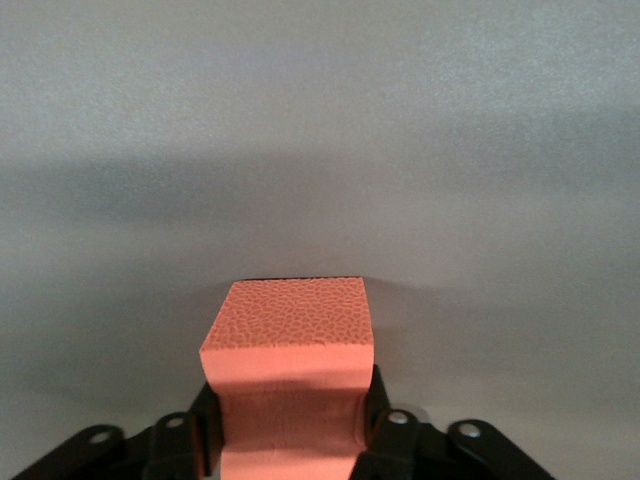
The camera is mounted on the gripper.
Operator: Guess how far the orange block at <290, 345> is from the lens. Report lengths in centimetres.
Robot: Approximately 12.8 centimeters.
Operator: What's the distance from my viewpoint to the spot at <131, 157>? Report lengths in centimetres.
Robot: Approximately 15.2 centimeters.
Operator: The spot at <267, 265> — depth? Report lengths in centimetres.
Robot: Approximately 16.2 centimeters.
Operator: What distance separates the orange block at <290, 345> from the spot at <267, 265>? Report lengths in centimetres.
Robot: Approximately 4.3 centimeters.
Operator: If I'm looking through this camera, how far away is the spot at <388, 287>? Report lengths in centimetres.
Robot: Approximately 16.5 centimeters.
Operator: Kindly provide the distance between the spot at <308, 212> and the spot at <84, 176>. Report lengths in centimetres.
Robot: Approximately 9.2 centimeters.
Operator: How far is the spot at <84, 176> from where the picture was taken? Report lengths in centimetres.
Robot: Approximately 15.6 centimeters.
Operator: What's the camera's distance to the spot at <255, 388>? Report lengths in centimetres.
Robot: Approximately 13.4 centimeters.
